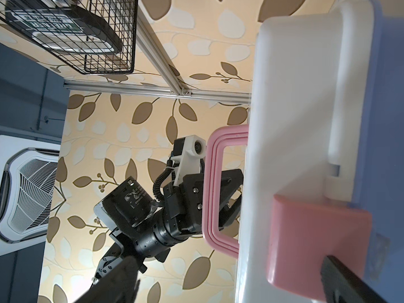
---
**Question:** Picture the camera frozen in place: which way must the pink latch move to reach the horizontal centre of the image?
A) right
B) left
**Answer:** B

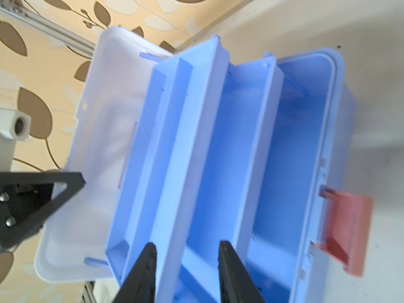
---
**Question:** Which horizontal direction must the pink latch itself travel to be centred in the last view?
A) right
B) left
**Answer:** B

